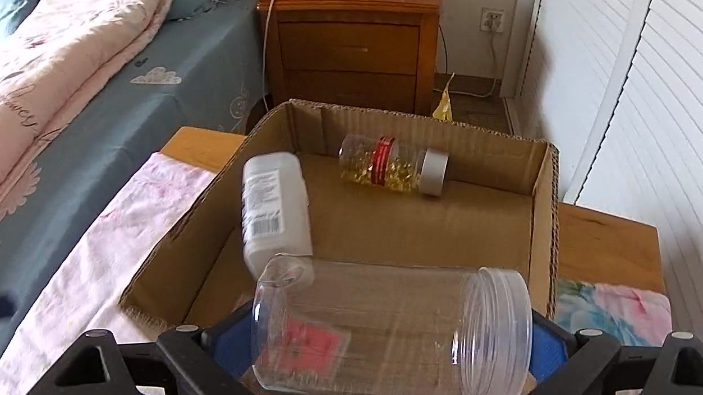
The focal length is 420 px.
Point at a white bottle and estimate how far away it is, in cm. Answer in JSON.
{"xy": [274, 202], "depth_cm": 27.0}
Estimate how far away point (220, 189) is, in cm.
30.7
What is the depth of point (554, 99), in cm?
107.1
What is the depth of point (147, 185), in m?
0.401
